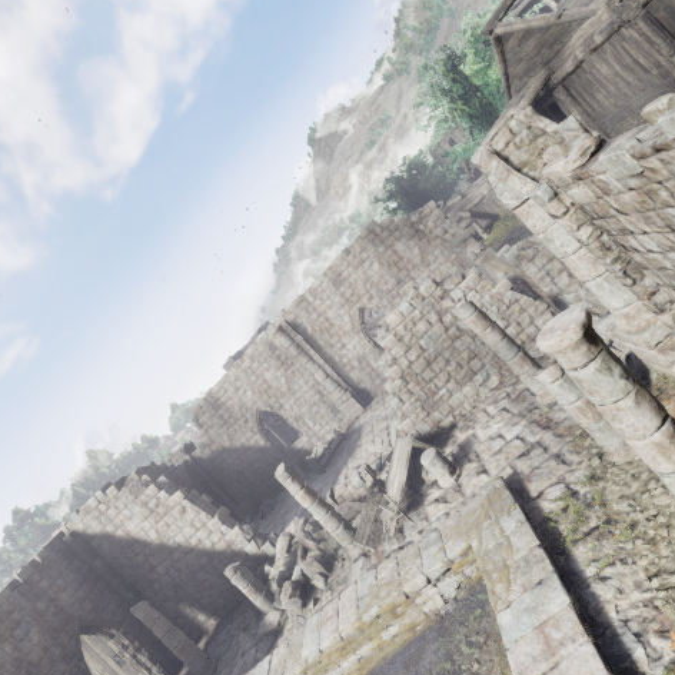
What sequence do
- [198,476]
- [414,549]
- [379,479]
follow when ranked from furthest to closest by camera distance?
[198,476] > [379,479] > [414,549]

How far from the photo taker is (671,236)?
7.18m

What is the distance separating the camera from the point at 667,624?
6223mm

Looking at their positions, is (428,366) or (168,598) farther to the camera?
(168,598)

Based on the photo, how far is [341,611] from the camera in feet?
36.7

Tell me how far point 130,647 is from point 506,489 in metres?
15.0

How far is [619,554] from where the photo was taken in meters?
7.49

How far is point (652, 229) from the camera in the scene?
741 cm

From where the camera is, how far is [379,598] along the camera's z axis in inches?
414

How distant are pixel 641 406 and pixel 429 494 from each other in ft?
28.9

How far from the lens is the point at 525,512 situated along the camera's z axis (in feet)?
31.5

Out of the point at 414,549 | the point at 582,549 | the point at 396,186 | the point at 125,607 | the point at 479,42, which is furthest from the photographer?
the point at 396,186

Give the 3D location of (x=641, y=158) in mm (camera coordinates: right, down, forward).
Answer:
(3844, -2298, 6300)

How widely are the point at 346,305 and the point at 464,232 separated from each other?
23.1 ft

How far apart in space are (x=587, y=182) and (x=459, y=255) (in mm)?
15071

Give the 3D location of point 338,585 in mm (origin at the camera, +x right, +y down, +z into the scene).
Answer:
(-35, 6993, 12943)

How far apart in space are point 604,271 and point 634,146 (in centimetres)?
325

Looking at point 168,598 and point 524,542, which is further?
point 168,598

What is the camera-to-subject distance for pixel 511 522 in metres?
9.29

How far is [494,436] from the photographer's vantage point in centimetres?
1309

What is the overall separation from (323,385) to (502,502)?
15.8m

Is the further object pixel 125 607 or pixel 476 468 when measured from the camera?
pixel 125 607

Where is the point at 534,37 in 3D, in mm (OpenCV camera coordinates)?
(7057, -10924, 17549)
